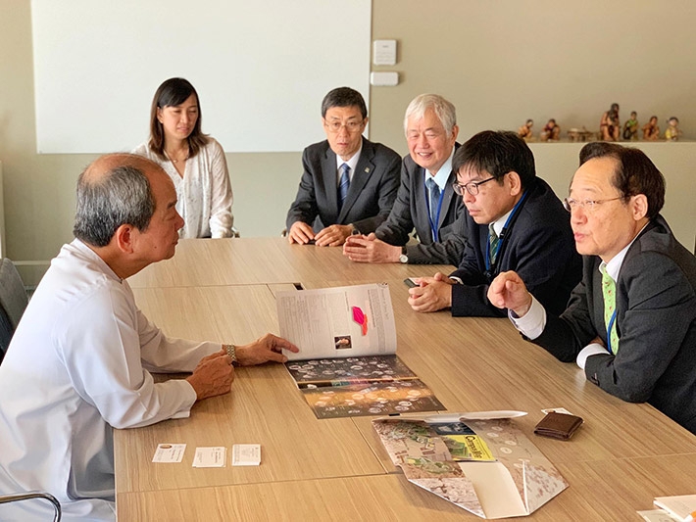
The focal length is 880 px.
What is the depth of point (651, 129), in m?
6.63
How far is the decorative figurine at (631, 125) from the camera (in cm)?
660.5
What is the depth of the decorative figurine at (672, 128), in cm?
664.5
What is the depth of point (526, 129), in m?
6.48
